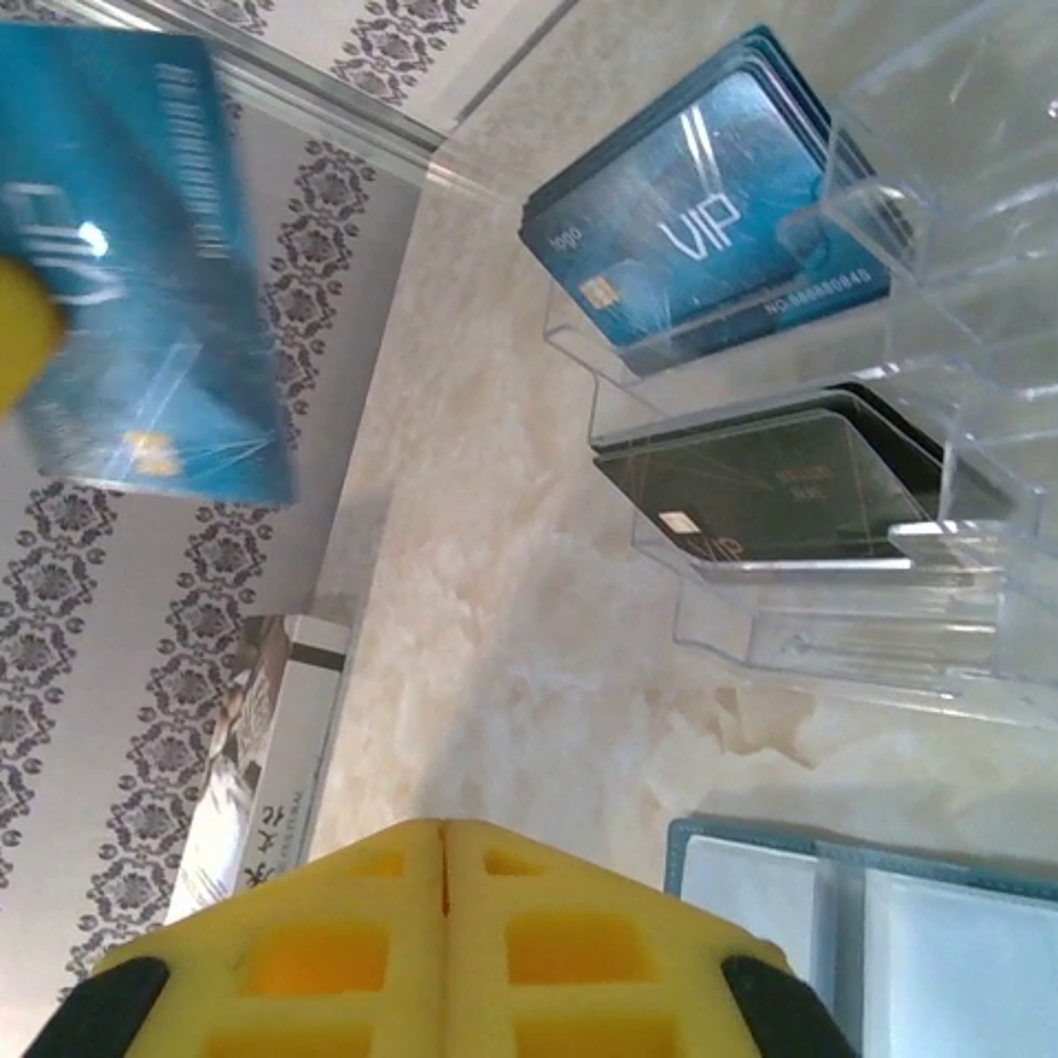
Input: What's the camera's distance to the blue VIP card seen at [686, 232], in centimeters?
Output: Estimated at 19.5 cm.
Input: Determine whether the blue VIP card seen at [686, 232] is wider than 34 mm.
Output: Yes
